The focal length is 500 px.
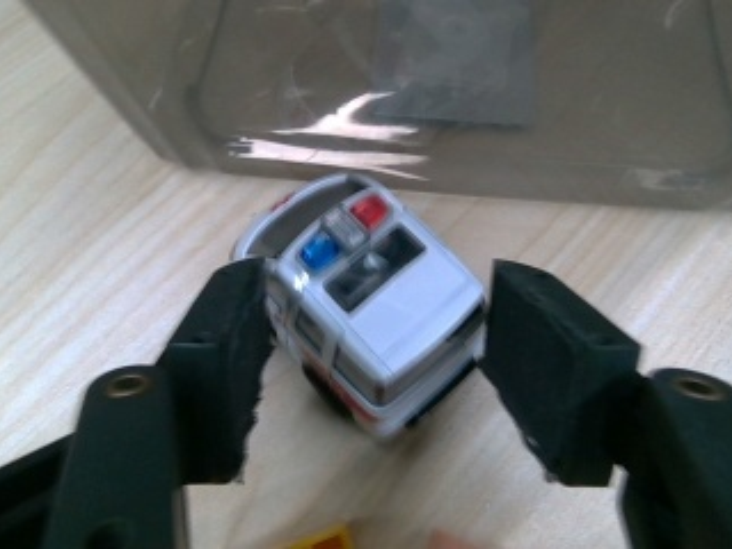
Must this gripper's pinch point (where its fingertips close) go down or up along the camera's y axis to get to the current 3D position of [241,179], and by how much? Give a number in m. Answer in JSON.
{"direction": "up", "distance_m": 0.035}

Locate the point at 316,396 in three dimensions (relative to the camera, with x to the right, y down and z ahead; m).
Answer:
(-0.013, 0.031, 0.126)

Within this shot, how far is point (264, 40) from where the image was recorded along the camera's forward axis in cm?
16.6

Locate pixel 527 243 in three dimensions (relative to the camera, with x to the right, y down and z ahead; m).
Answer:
(0.045, -0.009, 0.143)

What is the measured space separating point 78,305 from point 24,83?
0.289ft

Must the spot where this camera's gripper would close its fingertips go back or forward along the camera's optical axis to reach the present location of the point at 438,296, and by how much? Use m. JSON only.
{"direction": "back", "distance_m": 0.024}

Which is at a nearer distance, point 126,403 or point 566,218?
point 126,403

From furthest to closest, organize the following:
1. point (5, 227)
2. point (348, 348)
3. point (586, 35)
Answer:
1. point (586, 35)
2. point (5, 227)
3. point (348, 348)

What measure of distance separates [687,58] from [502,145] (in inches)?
2.80

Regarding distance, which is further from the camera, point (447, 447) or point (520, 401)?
point (447, 447)

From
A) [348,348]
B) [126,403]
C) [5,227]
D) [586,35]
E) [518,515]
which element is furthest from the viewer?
[586,35]

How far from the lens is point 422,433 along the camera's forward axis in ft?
0.404

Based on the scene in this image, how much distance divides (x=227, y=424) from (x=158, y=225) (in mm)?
90

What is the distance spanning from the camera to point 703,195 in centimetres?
14.6

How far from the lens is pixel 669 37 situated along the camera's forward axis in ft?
0.554

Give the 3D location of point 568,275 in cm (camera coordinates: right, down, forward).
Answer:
(5.5, 0.0, 13.9)

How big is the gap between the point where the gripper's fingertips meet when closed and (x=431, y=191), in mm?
49

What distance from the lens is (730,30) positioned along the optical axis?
0.558 feet

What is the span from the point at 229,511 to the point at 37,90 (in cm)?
15.0

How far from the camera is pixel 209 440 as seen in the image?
71 millimetres

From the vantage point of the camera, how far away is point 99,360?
0.421ft

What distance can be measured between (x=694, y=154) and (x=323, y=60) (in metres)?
0.117

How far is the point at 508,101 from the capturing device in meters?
0.157

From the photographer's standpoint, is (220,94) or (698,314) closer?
(698,314)

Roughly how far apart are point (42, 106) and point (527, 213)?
160mm

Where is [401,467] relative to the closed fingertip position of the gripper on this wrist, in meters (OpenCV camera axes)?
(0.005, 0.040, 0.007)

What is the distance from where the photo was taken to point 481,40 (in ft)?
0.544
